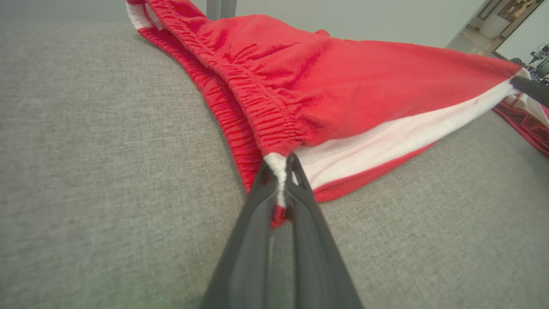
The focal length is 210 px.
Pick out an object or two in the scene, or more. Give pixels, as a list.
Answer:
- gathered waistband [257, 107]

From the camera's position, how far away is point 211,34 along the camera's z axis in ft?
0.514

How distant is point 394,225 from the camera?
108mm

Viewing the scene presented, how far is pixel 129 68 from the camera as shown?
0.128 metres

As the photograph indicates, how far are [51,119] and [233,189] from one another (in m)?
0.092

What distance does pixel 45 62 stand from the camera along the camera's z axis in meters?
0.113

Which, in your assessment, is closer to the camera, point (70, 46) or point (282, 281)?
point (282, 281)

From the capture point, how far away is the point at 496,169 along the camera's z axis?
0.592ft

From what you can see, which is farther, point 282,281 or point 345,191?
point 345,191

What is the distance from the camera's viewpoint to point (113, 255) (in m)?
0.069

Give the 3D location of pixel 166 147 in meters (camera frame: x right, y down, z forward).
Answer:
(-0.052, -0.001, 0.100)

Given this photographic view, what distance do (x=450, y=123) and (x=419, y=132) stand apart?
4.5cm

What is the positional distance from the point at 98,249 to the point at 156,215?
0.020m

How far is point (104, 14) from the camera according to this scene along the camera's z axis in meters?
0.382

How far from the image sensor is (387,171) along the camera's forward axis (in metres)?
0.134

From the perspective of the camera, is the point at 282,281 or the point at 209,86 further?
the point at 209,86

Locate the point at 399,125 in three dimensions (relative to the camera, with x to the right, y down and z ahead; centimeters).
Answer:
(9.4, -1.8, 16.0)

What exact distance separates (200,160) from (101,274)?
0.177ft
